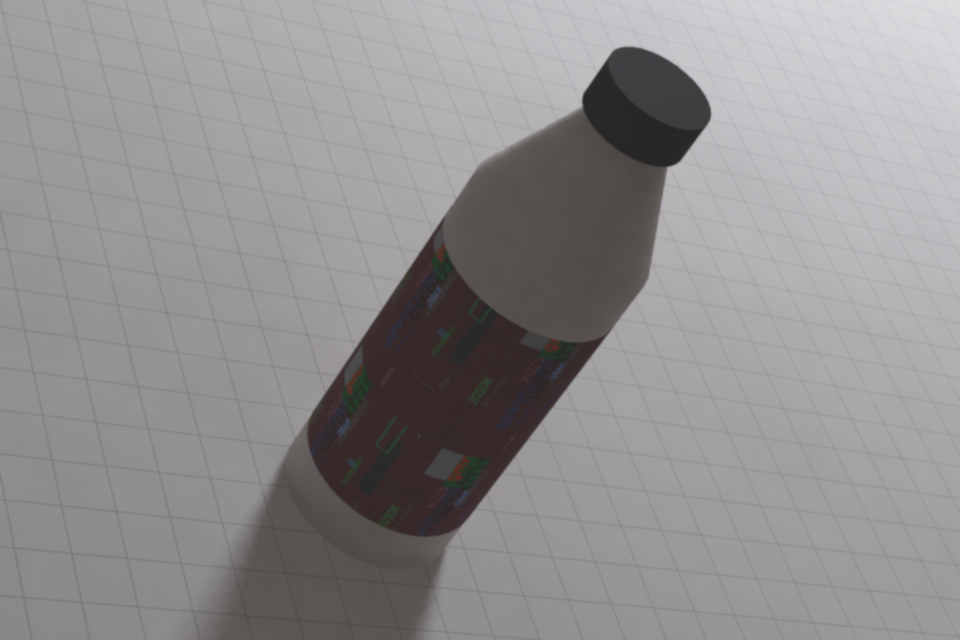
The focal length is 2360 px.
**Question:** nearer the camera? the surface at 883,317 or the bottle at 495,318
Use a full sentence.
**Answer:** In the depth comparison of the surface at 883,317 and the bottle at 495,318, the closer one is the bottle at 495,318.

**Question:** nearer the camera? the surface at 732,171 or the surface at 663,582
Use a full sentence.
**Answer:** In the depth comparison of the surface at 732,171 and the surface at 663,582, the closer one is the surface at 663,582.

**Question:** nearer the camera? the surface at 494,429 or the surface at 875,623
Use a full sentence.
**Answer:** In the depth comparison of the surface at 494,429 and the surface at 875,623, the closer one is the surface at 494,429.

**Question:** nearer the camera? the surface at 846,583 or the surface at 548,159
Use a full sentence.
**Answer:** In the depth comparison of the surface at 846,583 and the surface at 548,159, the closer one is the surface at 548,159.

